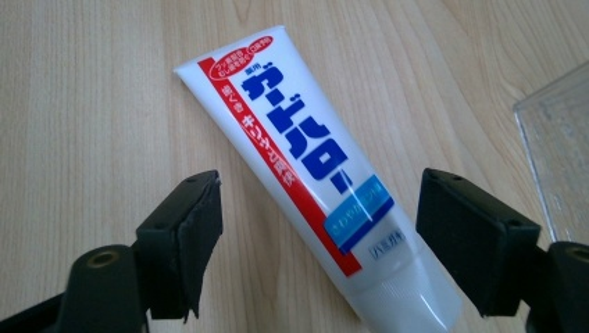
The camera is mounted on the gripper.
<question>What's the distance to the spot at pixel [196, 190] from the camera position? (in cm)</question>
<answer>About 8.2 cm.</answer>
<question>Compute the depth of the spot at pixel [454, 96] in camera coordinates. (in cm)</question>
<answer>Its depth is about 17.2 cm.</answer>
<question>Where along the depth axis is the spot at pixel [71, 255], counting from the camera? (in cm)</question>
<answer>Its depth is about 12.9 cm.</answer>
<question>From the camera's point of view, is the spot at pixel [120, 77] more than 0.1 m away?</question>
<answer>Yes</answer>
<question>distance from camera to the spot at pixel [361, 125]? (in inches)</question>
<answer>Estimated at 6.3 in.</answer>
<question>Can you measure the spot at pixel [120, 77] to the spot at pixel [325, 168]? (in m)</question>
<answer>Close to 0.114 m.</answer>
